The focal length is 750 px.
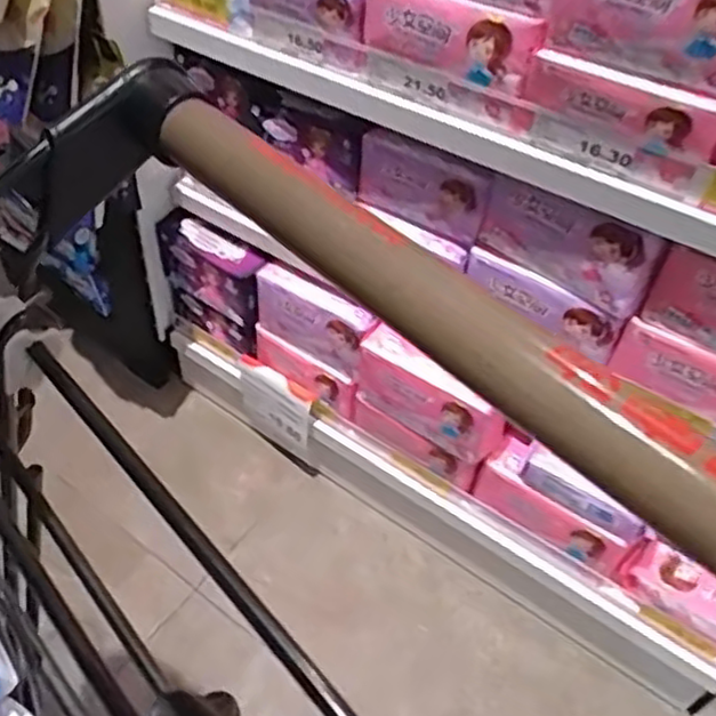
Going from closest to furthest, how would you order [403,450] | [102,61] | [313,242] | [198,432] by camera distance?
[313,242]
[102,61]
[403,450]
[198,432]

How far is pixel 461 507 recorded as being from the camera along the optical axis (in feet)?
3.522

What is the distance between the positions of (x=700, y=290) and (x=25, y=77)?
2.353 feet

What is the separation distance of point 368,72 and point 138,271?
0.574 m

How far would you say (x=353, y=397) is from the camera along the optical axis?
1.086 metres

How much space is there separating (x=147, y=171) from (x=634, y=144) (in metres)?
0.742

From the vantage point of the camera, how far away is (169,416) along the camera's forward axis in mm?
1365

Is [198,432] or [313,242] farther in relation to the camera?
[198,432]

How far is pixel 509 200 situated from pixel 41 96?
537mm

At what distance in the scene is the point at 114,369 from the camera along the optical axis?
140.3 cm

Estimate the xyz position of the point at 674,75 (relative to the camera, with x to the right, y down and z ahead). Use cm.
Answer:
(23.9, -21.5, 60.4)

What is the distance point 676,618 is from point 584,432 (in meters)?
0.889

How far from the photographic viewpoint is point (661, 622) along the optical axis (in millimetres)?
965

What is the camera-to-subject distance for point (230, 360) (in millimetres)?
1235

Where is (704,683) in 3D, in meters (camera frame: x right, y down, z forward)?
(0.418, 0.398, 0.967)

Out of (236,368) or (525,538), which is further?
(236,368)

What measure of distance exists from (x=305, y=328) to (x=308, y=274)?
0.076 m

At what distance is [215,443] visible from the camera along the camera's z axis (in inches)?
51.69

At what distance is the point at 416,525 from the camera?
1.167 m

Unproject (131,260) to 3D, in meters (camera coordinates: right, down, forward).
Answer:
(-0.358, -0.154, 1.161)

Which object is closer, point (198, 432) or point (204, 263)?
point (204, 263)

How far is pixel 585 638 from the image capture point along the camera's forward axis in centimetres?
110.0

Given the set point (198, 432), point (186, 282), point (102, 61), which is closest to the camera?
point (102, 61)
